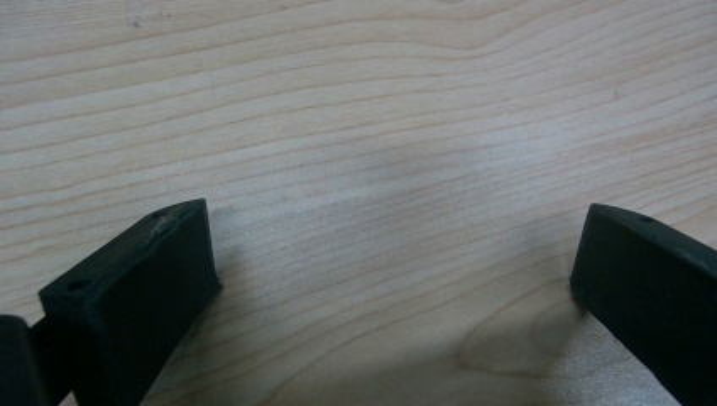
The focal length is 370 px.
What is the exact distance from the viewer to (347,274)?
0.098 meters

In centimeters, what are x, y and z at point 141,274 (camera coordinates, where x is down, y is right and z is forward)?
(1.2, -3.7, 6.1)

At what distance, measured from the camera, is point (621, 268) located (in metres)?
0.072

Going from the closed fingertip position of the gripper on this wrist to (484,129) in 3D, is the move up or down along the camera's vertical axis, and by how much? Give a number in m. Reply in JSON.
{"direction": "up", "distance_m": 0.031}

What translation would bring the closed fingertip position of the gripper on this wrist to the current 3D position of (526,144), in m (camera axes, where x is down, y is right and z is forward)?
(-0.026, 0.043, 0.001)

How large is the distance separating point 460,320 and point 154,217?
0.246ft

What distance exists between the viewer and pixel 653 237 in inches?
2.58

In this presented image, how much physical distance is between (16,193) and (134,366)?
3.32 inches

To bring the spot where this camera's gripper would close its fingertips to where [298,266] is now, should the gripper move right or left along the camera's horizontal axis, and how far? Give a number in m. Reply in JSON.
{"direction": "left", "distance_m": 0.026}

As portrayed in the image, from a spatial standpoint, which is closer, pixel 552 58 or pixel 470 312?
pixel 470 312

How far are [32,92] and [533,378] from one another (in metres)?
0.174

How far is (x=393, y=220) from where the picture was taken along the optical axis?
0.341ft

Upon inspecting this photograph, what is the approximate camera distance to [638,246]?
6.8 cm

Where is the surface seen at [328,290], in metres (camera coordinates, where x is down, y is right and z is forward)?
(0.023, -0.008, 0.096)

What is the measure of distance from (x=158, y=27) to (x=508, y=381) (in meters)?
0.161

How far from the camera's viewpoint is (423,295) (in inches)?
3.76

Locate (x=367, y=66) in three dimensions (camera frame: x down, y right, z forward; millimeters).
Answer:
(-47, 3, 127)

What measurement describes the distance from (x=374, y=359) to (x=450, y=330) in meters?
0.020

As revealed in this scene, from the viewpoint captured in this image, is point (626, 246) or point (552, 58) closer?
point (626, 246)

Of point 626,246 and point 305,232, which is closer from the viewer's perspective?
point 626,246

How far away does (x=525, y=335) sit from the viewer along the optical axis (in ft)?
0.300

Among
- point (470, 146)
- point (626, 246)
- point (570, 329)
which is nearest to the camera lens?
point (626, 246)

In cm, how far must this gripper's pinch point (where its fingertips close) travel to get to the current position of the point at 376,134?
2.9

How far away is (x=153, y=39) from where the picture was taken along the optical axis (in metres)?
0.132

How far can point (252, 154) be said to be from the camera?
0.113m

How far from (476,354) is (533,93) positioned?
86 mm

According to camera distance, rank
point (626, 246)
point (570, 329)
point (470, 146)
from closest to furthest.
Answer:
point (626, 246) < point (570, 329) < point (470, 146)
